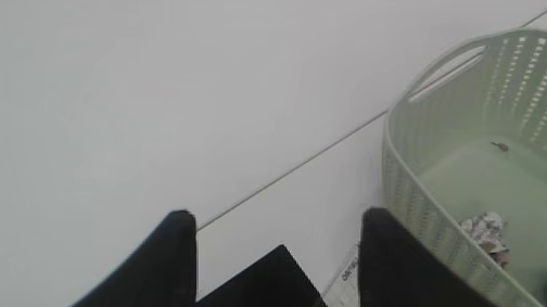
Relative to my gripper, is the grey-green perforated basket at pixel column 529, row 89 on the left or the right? right
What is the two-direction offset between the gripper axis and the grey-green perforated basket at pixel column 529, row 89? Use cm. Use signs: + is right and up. (17.6, -4.8)
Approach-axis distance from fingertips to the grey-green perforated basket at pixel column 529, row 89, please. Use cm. 24.9
